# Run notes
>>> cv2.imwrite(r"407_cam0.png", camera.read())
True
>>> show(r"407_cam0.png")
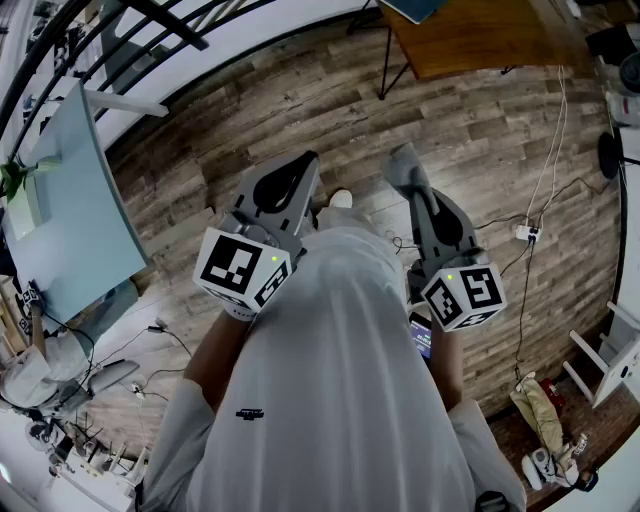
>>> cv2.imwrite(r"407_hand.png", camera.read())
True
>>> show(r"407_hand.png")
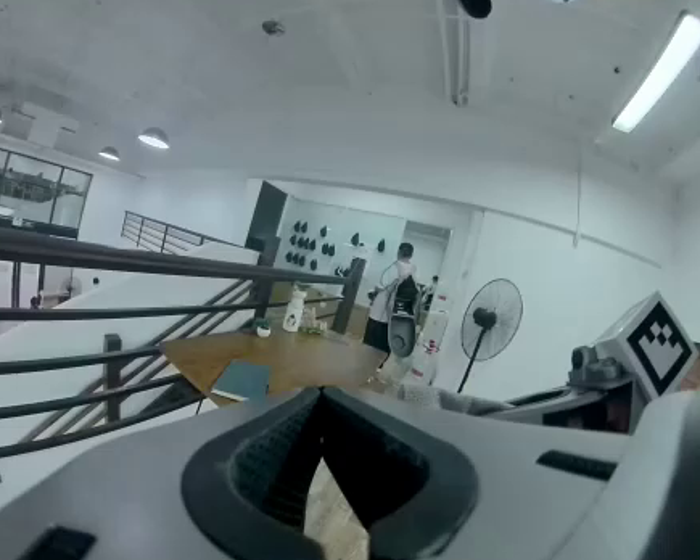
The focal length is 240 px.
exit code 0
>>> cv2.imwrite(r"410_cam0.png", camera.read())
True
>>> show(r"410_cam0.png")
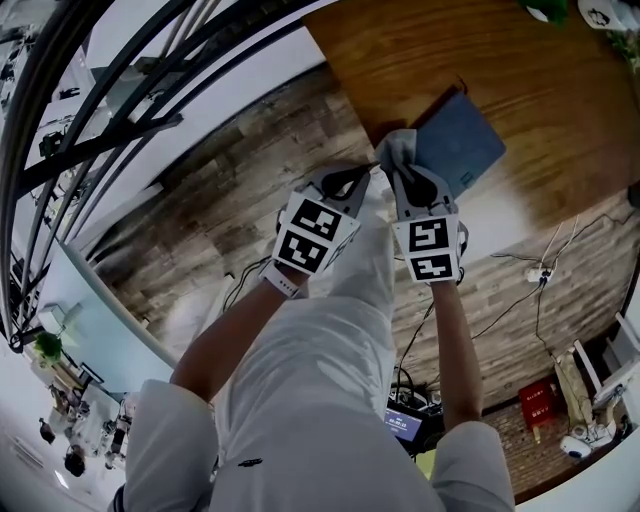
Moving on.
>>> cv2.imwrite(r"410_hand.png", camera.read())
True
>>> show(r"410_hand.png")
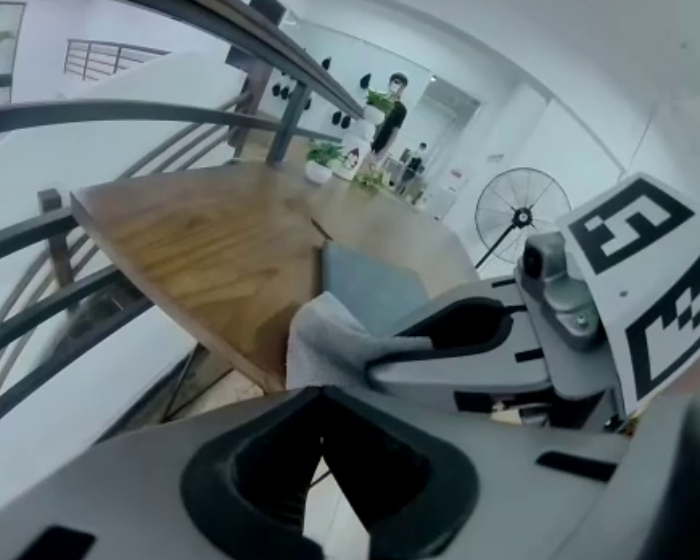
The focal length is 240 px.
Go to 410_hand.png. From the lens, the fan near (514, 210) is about 6.1 feet away.
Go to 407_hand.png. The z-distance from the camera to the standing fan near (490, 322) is 7.2 feet.
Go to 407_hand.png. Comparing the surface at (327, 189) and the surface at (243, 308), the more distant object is the surface at (327, 189).
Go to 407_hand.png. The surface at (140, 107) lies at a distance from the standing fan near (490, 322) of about 19.8 feet.
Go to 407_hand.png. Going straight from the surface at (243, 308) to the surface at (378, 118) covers 9.8 feet.
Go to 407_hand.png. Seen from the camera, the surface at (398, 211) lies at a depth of 15.5 feet.
